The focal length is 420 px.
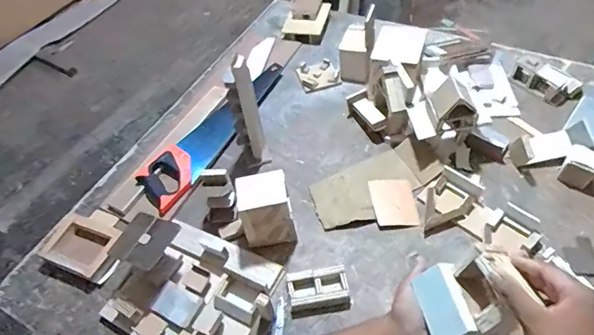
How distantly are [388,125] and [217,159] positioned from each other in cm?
43.1

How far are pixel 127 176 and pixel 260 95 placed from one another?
417mm

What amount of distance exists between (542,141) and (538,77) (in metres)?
0.24

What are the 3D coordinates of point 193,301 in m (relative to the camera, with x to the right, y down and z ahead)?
(-0.195, 0.252, 0.786)

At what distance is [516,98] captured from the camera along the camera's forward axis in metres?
1.09

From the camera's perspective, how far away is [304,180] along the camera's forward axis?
99.3cm

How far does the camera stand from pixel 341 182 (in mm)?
931

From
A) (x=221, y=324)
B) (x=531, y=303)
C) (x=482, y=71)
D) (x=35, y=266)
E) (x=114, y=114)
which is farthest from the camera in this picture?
(x=114, y=114)

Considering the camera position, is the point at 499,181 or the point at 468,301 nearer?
the point at 468,301

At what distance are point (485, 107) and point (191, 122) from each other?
2.460 feet

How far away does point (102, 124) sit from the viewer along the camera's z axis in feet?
7.76

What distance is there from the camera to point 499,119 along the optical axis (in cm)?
103.1

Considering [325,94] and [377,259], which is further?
[325,94]

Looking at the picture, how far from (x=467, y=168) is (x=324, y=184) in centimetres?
32.7

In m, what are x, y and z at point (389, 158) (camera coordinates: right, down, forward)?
(0.213, -0.020, 0.963)

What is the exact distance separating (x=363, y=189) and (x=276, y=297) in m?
0.30

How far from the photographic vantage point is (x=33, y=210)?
2193 mm

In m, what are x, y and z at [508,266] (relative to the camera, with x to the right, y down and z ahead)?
(0.232, 0.108, 0.457)

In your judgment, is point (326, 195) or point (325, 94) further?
point (325, 94)

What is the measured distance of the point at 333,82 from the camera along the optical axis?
118.8 centimetres

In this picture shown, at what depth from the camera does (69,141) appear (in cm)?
242.5

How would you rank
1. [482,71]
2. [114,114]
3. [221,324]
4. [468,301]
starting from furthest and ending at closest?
[114,114] > [482,71] > [221,324] > [468,301]

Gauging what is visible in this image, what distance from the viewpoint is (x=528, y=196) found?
0.91 metres
